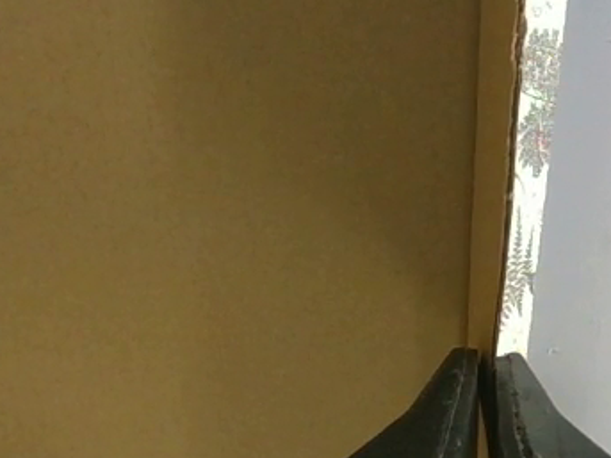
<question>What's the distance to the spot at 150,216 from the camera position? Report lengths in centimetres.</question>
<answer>approximately 18.0 centimetres</answer>
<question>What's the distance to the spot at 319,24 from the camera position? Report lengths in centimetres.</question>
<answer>approximately 15.3 centimetres</answer>
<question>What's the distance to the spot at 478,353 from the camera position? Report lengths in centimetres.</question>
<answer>approximately 13.7 centimetres</answer>
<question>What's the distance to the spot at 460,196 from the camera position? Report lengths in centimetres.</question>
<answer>approximately 14.8 centimetres</answer>
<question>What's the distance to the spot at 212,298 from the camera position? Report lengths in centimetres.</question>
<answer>approximately 17.8 centimetres</answer>
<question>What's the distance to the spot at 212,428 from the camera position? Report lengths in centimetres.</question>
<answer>approximately 18.7 centimetres</answer>
